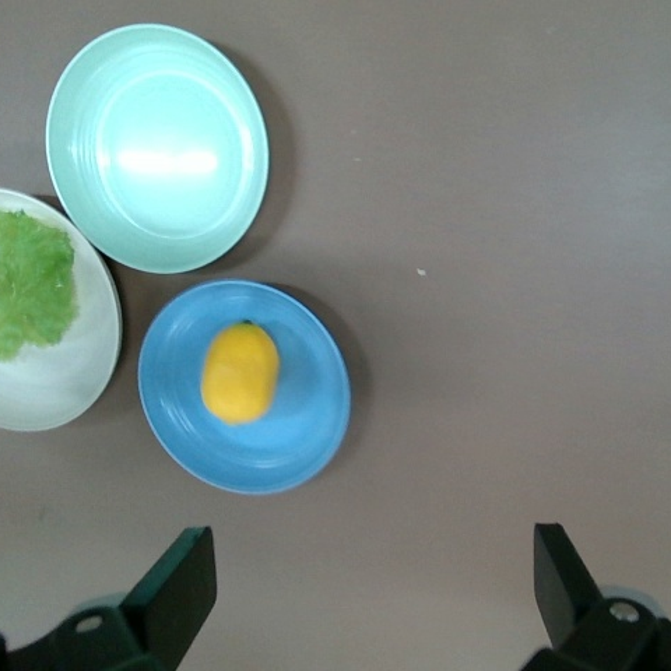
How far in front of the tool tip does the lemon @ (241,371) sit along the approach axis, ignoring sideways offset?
roughly 276 millimetres
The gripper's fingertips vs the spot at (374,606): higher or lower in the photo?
higher
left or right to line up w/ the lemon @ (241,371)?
left
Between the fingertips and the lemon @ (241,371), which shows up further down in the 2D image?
the fingertips
